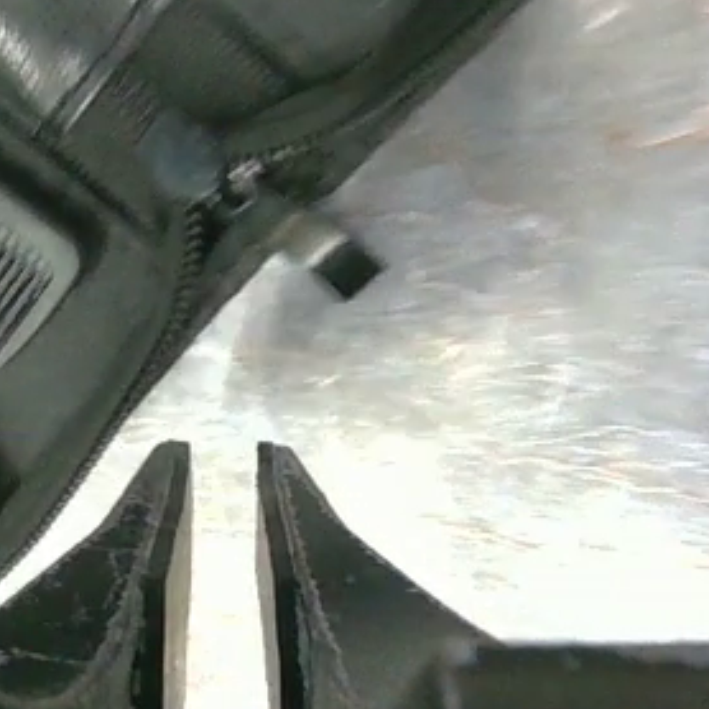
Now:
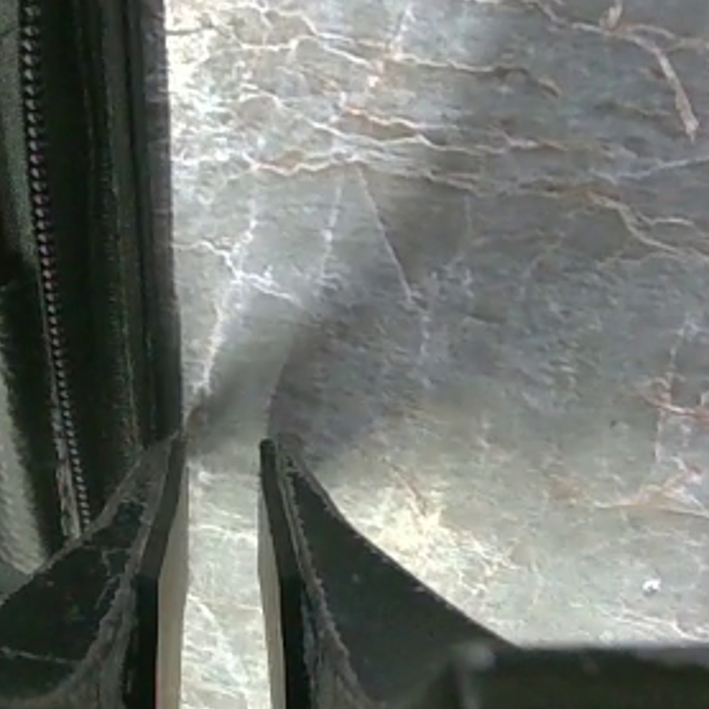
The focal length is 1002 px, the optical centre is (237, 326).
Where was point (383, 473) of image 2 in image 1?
[434, 142]
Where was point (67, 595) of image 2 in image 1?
on the gripper
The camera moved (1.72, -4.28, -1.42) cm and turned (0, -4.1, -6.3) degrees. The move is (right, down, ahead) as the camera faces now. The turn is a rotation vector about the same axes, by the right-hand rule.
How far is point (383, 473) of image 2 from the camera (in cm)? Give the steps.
In image 1: (434, 142)
Lens distortion: small
With the camera's turn undone = (434, 142) rotated by (0, 4.1, 6.3) degrees = (529, 166)
Shift in y = 166 − 473 = -307 px
Pixels from centre = 166 − 326 = -160 px
Depth = (focal length × move down − pixels from centre × move ahead) ÷ shift = (1002 × (-4.28) − (-160) × (-1.42)) ÷ (-307) = (-4288.56 − 227.2) ÷ (-307) = -4515.76 ÷ (-307) = 14.7 cm
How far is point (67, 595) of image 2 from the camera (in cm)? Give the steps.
In image 1: it moves with the camera, so can't triangulate
Depth ≈ 9.0 cm
